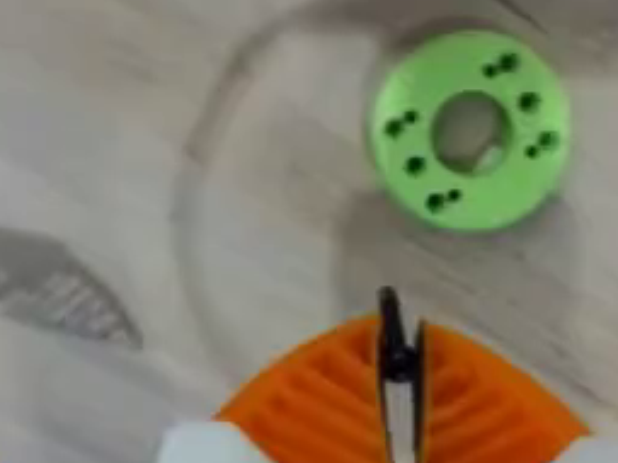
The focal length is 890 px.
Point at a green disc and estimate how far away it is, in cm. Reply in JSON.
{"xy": [485, 195], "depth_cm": 39.9}
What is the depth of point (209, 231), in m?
0.42
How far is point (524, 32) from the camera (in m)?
0.40
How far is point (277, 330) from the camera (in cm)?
43.4
